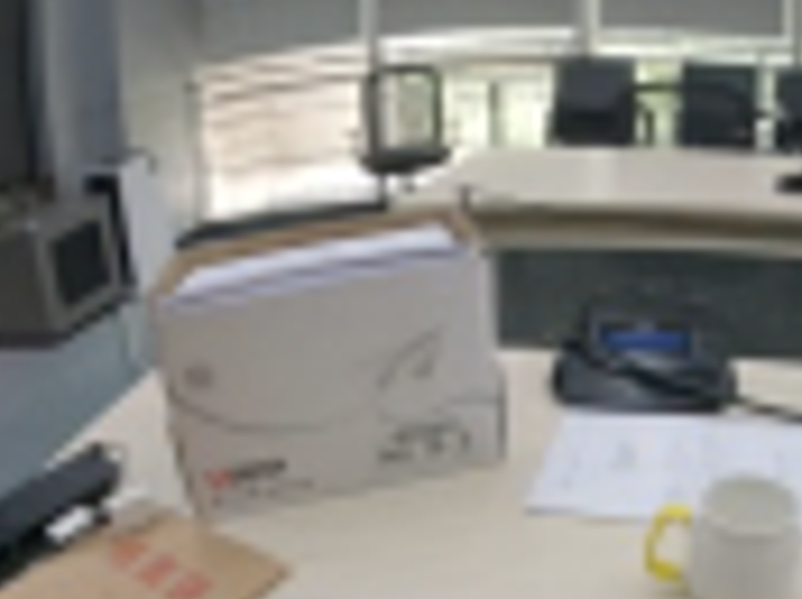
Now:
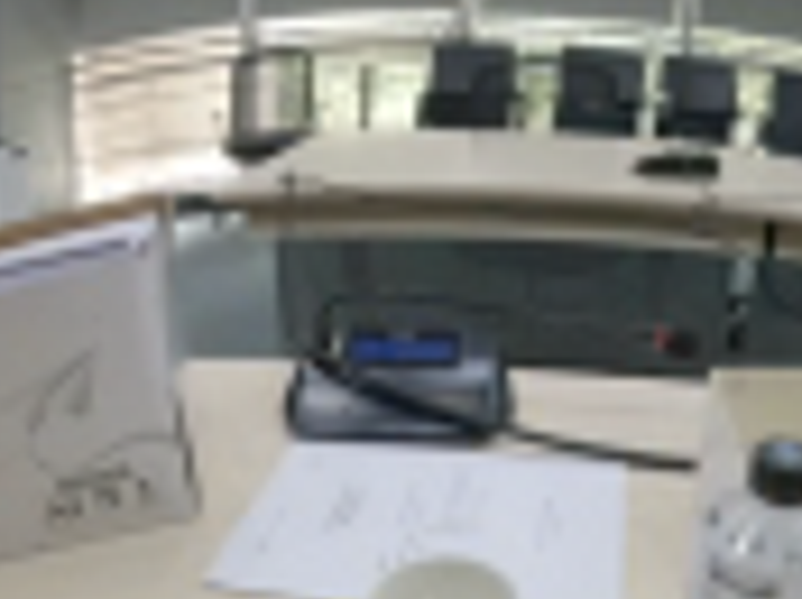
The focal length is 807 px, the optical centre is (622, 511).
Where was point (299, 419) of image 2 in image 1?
[567, 392]
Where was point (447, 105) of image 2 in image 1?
[580, 123]
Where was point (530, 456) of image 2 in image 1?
[756, 422]
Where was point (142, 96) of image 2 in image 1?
[259, 113]
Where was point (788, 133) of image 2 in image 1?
out of view
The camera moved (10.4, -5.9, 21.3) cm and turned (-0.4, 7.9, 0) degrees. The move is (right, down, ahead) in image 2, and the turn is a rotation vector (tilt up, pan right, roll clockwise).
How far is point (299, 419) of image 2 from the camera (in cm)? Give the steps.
Same point in image 1: (567, 392)
Lens distortion: too large to triangulate
Estimated depth ~ 68.1 cm
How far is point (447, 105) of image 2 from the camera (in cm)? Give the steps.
Same point in image 1: (580, 123)
Lens distortion: too large to triangulate
Estimated depth ~ 399.0 cm
